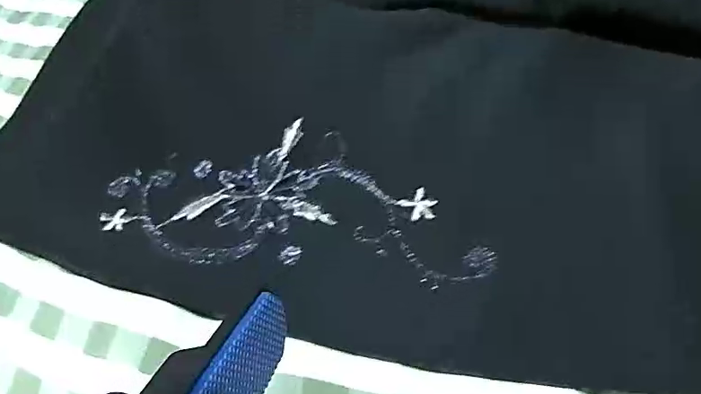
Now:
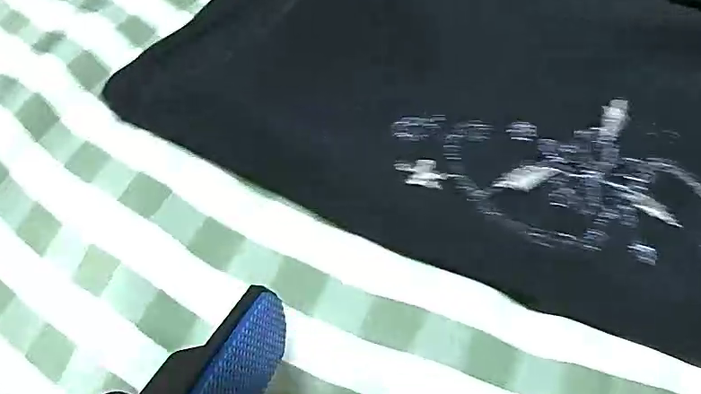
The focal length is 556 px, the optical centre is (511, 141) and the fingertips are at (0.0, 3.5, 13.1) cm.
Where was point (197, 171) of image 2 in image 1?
out of view
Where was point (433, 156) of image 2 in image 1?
[128, 205]
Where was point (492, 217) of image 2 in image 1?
[167, 246]
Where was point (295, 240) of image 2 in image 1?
[48, 288]
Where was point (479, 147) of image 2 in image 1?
[167, 191]
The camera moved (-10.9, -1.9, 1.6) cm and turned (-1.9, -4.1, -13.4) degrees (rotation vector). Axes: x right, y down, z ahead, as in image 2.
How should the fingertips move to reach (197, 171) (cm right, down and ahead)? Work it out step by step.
Match in image 1: out of view, so can't triangulate
Depth ~ 14.4 cm
Right of the camera ~ -9.2 cm
Down from the camera ~ 0.9 cm
Offset = (right, down, depth) - fingertips = (-9.2, 0.9, 14.4) - (0.0, 3.5, 13.1) = (-9.2, -2.6, 1.3) cm
Would closing now pinch that exact spot? no
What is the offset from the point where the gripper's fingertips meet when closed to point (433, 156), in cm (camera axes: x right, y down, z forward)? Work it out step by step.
Match in image 1: (128, 205)
Lens distortion: too large to triangulate
Depth ~ 17.1 cm
Right of the camera = (x - centre x) * depth / focal length = (433 - 511) * 17.1 / 556 = -2.4 cm
Down from the camera = (y - centre y) * depth / focal length = (156 - 141) * 17.1 / 556 = 0.5 cm
Offset = (right, down, depth) - fingertips = (-2.4, 0.5, 17.1) - (0.0, 3.5, 13.1) = (-2.4, -3.0, 4.0) cm
Would closing now pinch that exact spot? no
